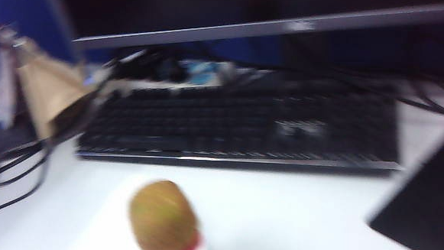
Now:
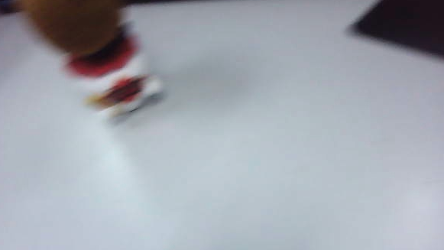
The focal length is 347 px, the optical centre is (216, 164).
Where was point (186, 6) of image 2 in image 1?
[231, 174]
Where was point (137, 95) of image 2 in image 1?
out of view
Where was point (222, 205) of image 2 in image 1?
out of view
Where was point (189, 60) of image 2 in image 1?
[235, 232]
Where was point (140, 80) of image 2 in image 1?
out of view
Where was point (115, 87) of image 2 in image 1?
out of view
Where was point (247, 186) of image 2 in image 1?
out of view
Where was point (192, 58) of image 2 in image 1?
[237, 231]
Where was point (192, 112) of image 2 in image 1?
out of view
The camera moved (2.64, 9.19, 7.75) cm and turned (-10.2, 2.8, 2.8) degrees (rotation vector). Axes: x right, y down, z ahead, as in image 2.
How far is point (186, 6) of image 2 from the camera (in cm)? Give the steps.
In image 1: (231, 174)
Lens distortion: small
Corrected for the turn = (231, 174) rotated by (10.2, -2.8, -2.8) degrees = (213, 112)
Disparity in y = 112 - 6 = 106 px
Pixels from centre = 112 - 164 = -52 px
Depth = (focal length * move down - pixels from centre * move ahead) / disparity = (347 * 9.19 - (-52) * 7.75) / 106 = (3188.93 - (-403)) / 106 = 3591.93 / 106 = 33.9 cm
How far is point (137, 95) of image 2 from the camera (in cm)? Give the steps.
In image 1: out of view, so can't triangulate
Estimated depth: about 24.5 cm
